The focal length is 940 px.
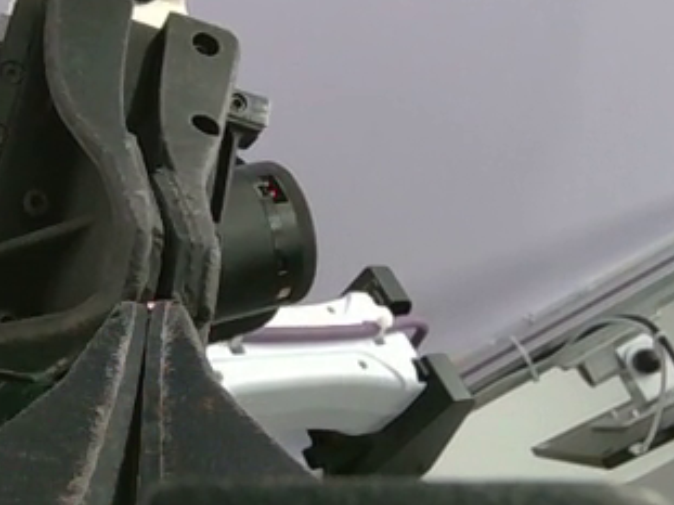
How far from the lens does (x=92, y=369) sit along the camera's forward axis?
0.109 meters

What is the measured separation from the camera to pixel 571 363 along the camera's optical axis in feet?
2.859

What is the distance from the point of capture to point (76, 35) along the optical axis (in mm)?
218

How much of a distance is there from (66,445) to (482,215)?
773mm

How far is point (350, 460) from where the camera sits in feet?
1.752

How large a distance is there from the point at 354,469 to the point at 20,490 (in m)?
0.470

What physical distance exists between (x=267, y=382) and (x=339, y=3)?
1.317 feet

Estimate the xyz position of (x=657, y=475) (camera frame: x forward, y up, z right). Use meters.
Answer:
(3.222, -0.711, 1.008)

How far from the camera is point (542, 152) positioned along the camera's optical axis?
833mm

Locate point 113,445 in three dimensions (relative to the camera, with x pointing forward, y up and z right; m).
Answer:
(0.091, -0.019, -0.022)

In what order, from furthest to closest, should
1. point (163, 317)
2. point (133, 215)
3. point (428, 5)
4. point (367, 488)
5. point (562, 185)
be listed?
point (562, 185), point (428, 5), point (133, 215), point (163, 317), point (367, 488)

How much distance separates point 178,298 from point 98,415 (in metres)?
0.083

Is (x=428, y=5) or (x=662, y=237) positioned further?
(x=662, y=237)

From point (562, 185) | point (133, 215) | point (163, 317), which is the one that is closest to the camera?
point (163, 317)

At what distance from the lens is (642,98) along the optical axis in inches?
32.88

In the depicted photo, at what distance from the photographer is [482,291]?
0.874 meters

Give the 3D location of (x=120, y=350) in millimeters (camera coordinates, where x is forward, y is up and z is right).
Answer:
(117, -12, -28)

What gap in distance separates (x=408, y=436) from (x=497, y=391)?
366mm

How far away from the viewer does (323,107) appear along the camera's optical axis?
30.36 inches

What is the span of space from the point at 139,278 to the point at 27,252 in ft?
0.122

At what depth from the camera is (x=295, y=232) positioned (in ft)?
1.126

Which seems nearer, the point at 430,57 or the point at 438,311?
the point at 430,57

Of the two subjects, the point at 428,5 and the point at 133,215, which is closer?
the point at 133,215
